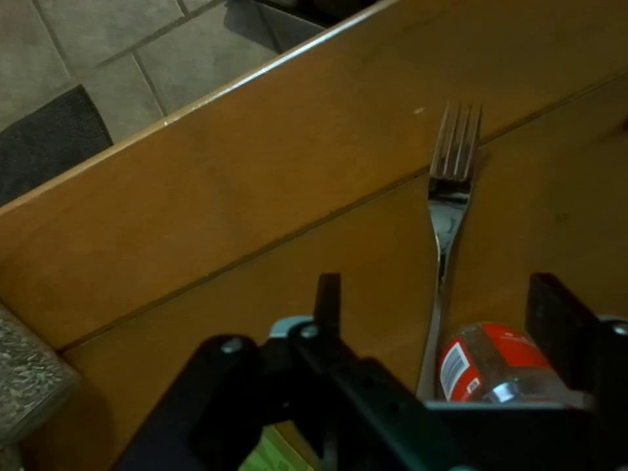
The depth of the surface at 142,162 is 26.3 centimeters.
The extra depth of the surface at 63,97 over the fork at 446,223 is 99.1 centimeters.
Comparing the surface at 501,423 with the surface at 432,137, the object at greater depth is the surface at 432,137.
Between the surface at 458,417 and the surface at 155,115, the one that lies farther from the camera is the surface at 155,115.
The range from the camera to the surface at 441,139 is 24.0 centimeters.
